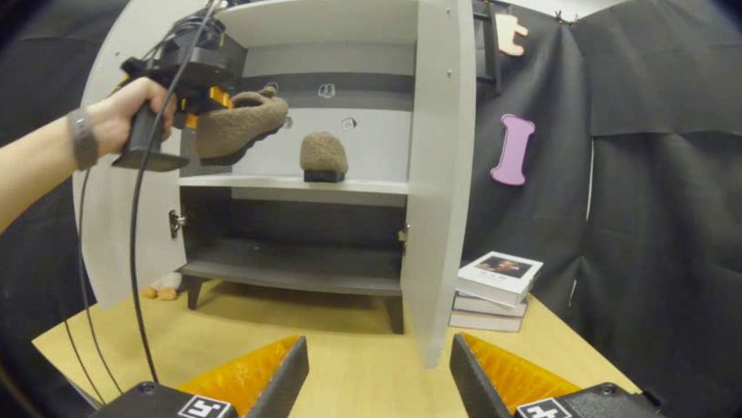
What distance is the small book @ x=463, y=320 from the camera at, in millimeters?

605 millimeters

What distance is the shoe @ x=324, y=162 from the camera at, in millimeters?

423 millimeters

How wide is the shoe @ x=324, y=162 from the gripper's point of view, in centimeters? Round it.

7 centimeters

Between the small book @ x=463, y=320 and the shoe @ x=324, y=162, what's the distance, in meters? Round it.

0.48 meters

